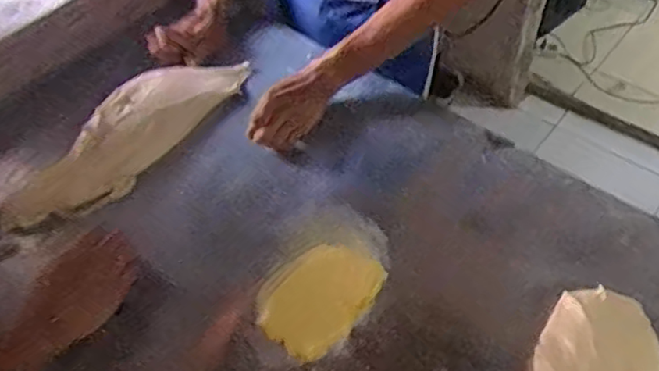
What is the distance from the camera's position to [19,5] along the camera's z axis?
84.4cm

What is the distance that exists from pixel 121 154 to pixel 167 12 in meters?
0.355

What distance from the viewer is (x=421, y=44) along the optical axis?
2.975 ft

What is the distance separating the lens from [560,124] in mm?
2090

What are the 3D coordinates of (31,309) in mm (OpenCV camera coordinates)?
(-357, 149, 731)

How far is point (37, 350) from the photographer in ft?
2.445

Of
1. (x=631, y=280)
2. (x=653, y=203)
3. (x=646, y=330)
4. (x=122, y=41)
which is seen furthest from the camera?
(x=653, y=203)

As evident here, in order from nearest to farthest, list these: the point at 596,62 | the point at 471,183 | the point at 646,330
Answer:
the point at 646,330 < the point at 471,183 < the point at 596,62

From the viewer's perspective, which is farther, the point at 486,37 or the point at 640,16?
the point at 640,16

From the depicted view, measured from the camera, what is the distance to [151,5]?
3.348 ft

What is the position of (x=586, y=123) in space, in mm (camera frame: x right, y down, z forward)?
(863, -209, 2069)

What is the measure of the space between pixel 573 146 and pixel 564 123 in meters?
0.085

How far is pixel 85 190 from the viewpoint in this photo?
790mm

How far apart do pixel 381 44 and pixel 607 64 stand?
62.53 inches

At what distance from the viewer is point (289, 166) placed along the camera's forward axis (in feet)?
2.677

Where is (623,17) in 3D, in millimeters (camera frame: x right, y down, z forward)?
(1107, -632, 2325)

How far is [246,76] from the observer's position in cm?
92.3

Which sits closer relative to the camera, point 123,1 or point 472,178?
point 472,178

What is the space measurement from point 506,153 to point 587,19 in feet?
5.995

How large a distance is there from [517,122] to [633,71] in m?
0.430

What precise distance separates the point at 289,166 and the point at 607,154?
1.560 m

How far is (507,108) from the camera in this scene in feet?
6.939

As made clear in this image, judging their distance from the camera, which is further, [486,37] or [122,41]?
[486,37]
